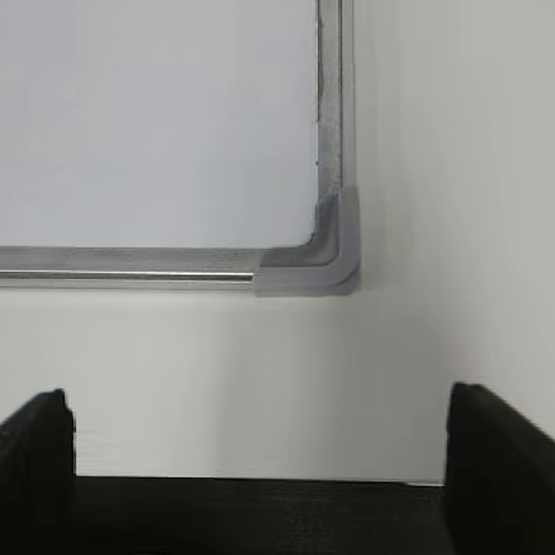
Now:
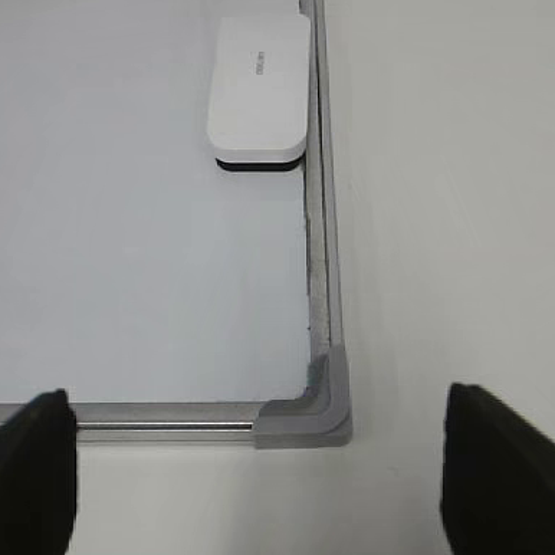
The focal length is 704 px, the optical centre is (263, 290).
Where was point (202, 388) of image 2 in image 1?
[197, 231]
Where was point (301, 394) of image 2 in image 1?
[306, 241]
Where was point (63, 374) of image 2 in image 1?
[44, 212]
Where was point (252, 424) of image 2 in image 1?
[252, 276]
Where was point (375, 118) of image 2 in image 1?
out of view
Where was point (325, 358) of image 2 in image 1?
[335, 200]
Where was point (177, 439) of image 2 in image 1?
[172, 287]
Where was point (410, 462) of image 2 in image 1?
[421, 314]
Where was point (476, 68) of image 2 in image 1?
out of view
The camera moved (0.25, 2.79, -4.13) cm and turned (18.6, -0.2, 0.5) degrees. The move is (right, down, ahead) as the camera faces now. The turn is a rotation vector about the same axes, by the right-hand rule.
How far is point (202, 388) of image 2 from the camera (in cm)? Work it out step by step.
Same point in image 1: (197, 231)
Lens distortion: small
Corrected for the turn = (197, 231) rotated by (-18.6, 0.2, -0.5) degrees = (198, 464)
Shift in y = 464 - 388 = 76 px
Pixels from centre = 464 - 290 = 174 px
Depth = (focal length × move down - pixels from centre × move ahead) / shift = (704 × 2.79 - 174 × (-4.13)) / 76 = (1964.16 - (-718.62)) / 76 = 2682.78 / 76 = 35.3 cm
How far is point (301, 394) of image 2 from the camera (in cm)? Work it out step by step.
Same point in image 1: (306, 241)
Lens distortion: small
Corrected for the turn = (306, 241) rotated by (-18.6, 0.2, -0.5) degrees = (310, 473)
Shift in y = 473 - 394 = 79 px
Pixels from centre = 473 - 290 = 183 px
Depth = (focal length × move down - pixels from centre × move ahead) / shift = (704 × 2.79 - 183 × (-4.13)) / 79 = (1964.16 - (-755.79)) / 79 = 2719.95 / 79 = 34.4 cm
